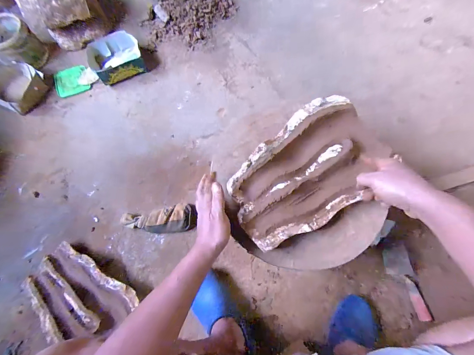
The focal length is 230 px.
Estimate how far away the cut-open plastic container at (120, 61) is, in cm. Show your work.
Edges: (89, 67), (139, 48)
True size ≈ 22.7 cm
Apparent size = √((139 − 89)² + (67 − 48)²) = 53 px
Depth = focal length × true size / apparent size = 230 × 22.7 / 53 = 98.5 cm
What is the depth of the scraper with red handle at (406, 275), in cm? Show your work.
Edges: (390, 243), (421, 321)
True size ≈ 25.5 cm
Apparent size = √((421 − 390)² + (321 − 243)²) = 84 px
Depth = focal length × true size / apparent size = 230 × 25.5 / 84 = 69.8 cm
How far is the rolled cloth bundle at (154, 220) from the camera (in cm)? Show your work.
Edges: (123, 225), (196, 211)
True size ≈ 24.5 cm
Apparent size = √((196 − 123)² + (225 − 211)²) = 74 px
Depth = focal length × true size / apparent size = 230 × 24.5 / 74 = 76.1 cm
